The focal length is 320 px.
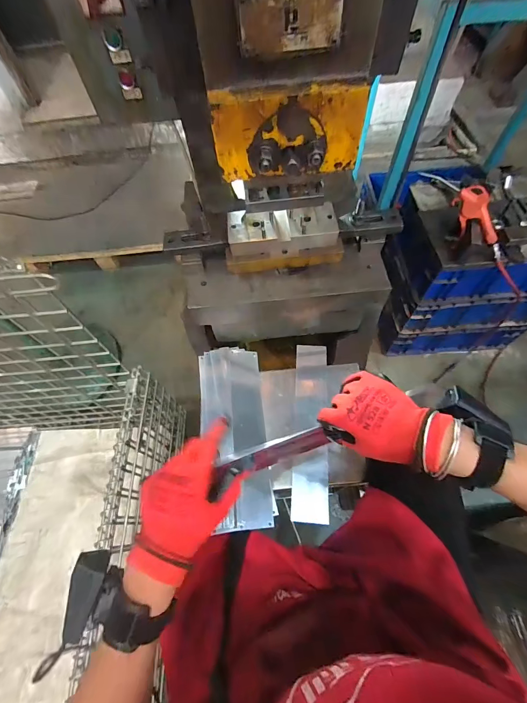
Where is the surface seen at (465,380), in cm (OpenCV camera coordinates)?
(75.8, 11.0, 119.4)

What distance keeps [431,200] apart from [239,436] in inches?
32.74

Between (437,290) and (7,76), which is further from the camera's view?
(7,76)

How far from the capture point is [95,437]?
1.018 metres

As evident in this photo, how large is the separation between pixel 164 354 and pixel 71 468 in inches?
22.06

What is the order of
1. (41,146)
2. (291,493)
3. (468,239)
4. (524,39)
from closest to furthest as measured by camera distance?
(291,493) → (468,239) → (41,146) → (524,39)

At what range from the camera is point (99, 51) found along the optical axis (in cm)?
47.7

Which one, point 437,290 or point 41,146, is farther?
point 41,146

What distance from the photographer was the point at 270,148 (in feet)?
1.202

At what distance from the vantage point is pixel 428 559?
1.279ft

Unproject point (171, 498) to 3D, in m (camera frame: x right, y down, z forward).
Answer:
(-0.088, 0.141, 0.306)

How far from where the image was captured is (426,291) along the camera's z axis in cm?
92.4

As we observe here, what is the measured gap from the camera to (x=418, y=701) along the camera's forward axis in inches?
7.90

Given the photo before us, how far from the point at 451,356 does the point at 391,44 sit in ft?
3.674

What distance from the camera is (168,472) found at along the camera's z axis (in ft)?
1.053

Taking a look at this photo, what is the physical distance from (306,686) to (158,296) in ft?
4.557

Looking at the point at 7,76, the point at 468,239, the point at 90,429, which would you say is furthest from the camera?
the point at 7,76

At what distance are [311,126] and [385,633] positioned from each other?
580 mm

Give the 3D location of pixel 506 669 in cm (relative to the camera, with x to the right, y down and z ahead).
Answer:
(24.8, 32.4, 32.5)

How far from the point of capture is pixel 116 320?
1.405 metres

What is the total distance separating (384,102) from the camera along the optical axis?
4.897ft

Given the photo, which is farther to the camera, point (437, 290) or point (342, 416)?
point (437, 290)

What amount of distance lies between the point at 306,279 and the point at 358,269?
9.6cm
